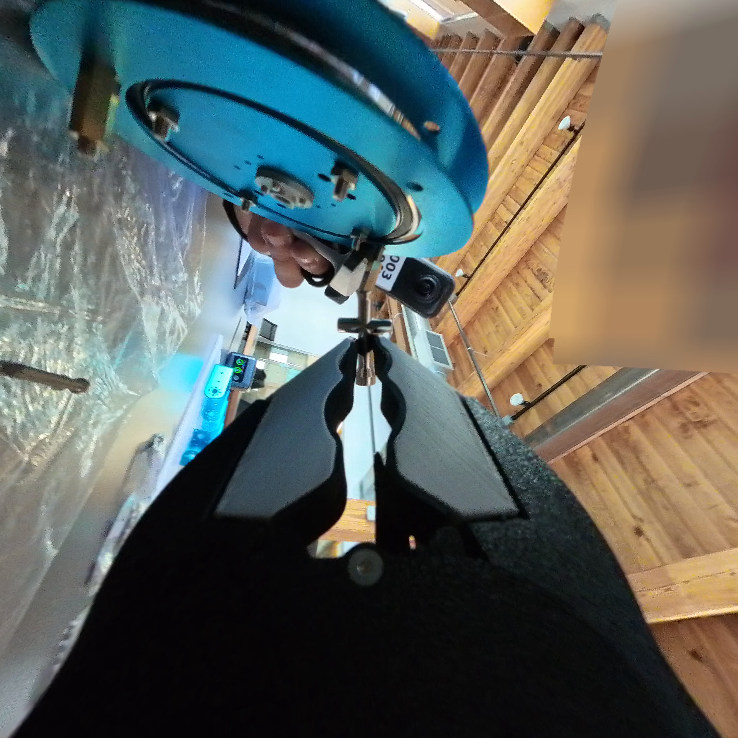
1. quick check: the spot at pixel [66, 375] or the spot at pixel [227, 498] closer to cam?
The spot at pixel [227, 498]
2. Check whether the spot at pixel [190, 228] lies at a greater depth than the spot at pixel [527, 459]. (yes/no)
Yes
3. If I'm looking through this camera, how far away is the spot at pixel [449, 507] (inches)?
About 2.5 inches
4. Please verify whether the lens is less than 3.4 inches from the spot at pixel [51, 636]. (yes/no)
No
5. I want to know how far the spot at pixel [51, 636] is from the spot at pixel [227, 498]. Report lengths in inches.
About 7.6 inches
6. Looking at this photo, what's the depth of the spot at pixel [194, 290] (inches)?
About 9.9 inches
